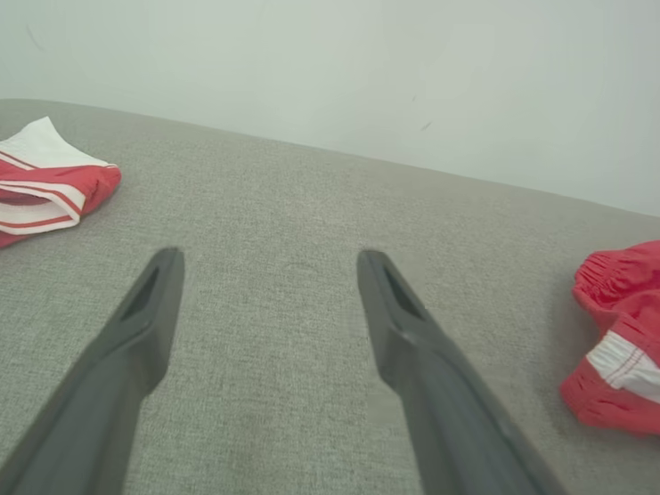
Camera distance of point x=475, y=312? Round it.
29cm.

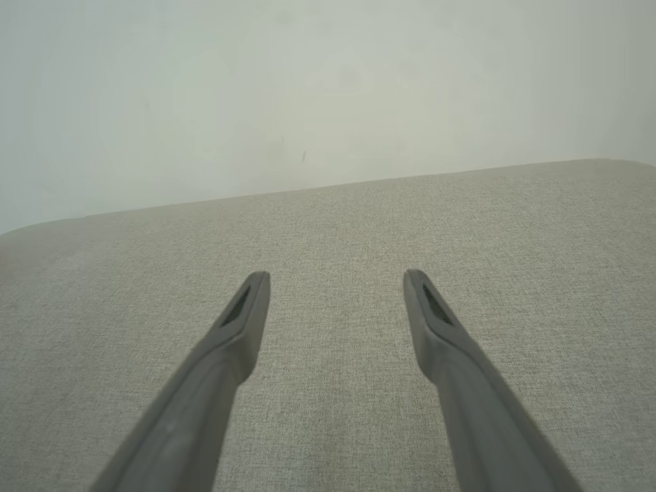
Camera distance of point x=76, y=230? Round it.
48cm.

